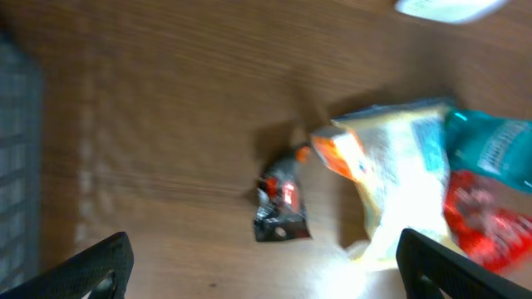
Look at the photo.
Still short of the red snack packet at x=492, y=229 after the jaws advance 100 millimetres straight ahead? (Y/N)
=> Y.
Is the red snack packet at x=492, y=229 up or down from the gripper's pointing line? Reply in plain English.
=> In the gripper's frame, pointing straight at the red snack packet at x=492, y=229 requires the gripper to move down.
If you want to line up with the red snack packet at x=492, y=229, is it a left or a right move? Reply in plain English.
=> With the gripper as reference, the red snack packet at x=492, y=229 sits to the right.
